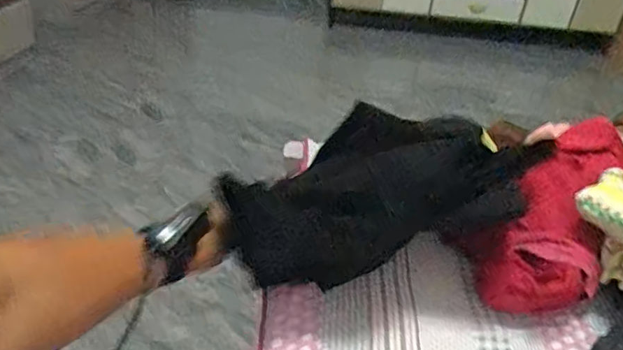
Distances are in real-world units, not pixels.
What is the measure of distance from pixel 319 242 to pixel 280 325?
0.097 metres

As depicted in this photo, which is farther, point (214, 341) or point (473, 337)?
point (214, 341)

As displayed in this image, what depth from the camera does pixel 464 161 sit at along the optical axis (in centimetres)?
56.9

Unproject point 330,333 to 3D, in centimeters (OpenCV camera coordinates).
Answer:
(1.8, 15.8, 52.2)

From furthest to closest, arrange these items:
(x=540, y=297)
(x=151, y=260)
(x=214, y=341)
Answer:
(x=214, y=341) > (x=540, y=297) > (x=151, y=260)

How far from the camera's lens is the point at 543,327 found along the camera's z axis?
1.842 ft

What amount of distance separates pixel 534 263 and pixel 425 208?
5.03 inches

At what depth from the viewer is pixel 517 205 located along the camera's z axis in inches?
22.82

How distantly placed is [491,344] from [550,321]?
84 mm

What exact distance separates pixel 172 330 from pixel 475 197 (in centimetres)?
81.1

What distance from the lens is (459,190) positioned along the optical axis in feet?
1.874

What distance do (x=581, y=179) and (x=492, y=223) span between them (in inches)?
5.44

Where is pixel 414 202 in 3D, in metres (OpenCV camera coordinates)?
(0.112, 0.029, 0.570)

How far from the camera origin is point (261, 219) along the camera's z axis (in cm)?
55.7

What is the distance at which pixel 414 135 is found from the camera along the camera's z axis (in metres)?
0.550

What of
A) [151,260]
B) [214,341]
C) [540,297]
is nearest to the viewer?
[151,260]

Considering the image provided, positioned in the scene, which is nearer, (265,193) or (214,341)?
(265,193)

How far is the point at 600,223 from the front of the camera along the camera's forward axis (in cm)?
55.5

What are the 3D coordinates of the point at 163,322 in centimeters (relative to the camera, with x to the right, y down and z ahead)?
(-33.1, 32.8, 114.9)

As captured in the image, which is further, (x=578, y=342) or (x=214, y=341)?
(x=214, y=341)

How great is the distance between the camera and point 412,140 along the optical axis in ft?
1.804

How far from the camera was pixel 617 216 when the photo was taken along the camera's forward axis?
1.770ft

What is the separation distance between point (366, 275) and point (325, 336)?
8.8 centimetres
